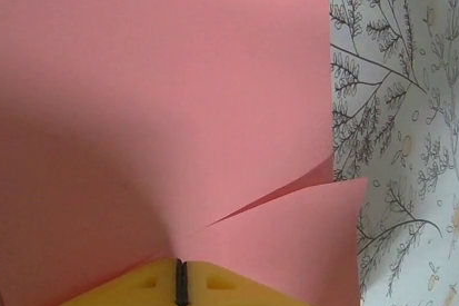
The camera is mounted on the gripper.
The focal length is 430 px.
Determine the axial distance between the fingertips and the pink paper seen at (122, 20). about 1.2 cm
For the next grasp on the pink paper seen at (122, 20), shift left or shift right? left
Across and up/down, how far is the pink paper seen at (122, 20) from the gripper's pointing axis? left 1.1 cm, then up 5.4 cm
